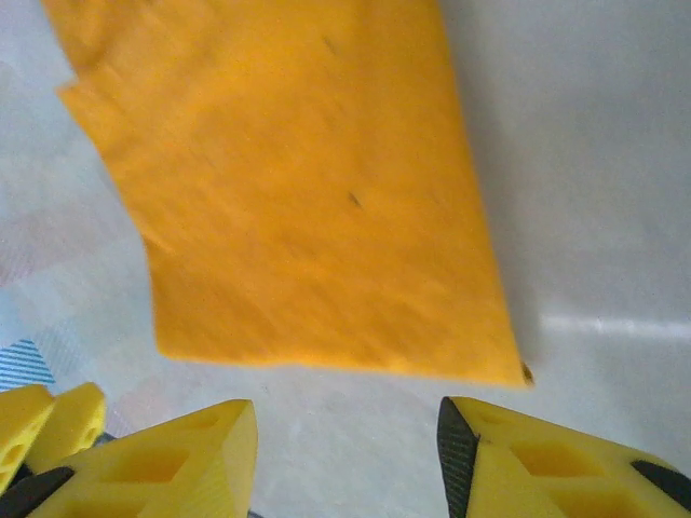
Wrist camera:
sideways and vertical correction to aim the gripper at the orange cloth near 282,140?

left by 28mm; up by 37mm

How far forward must the end effector still travel before its fingertips draw even with the orange cloth near 282,140?

about 122mm

